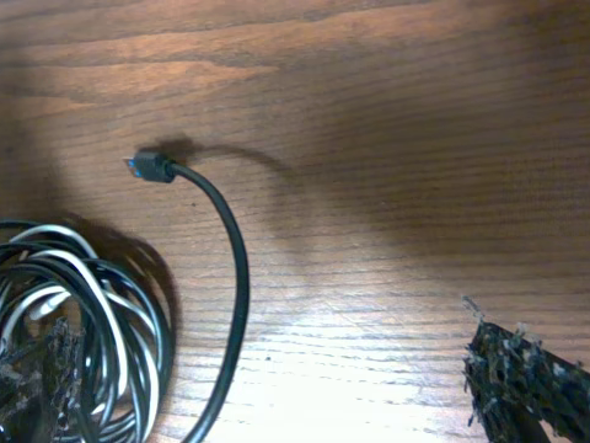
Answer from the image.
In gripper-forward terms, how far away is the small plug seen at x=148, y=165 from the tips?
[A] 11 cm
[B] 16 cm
A
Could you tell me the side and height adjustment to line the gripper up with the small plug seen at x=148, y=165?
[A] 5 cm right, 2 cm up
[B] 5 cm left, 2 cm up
B
